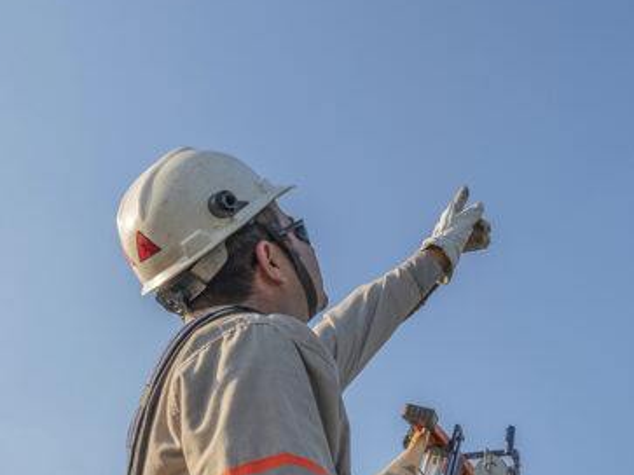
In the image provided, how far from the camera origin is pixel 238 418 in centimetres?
177

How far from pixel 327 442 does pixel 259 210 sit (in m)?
0.79

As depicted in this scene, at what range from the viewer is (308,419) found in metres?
1.81

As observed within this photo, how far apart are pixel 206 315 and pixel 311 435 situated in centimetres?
45

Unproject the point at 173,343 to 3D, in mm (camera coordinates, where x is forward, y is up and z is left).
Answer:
(2093, -214, 281)

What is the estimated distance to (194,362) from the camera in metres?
1.94

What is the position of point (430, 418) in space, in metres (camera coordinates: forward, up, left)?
(8.77, -1.60, -0.99)

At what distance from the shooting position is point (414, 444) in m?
8.73

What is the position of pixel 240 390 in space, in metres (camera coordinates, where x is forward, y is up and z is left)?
(1.81, -0.27, 0.13)

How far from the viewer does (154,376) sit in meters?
2.10

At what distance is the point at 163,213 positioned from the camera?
2.54m

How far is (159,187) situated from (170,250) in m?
0.17

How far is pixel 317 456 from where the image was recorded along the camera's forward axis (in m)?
1.77

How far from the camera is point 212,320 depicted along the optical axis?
2.10 meters

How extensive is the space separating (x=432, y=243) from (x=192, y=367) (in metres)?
1.82

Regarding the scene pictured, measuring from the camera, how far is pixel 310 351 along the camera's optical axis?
1950 mm

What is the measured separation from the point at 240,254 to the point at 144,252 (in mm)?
242

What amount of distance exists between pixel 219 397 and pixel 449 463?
281 inches
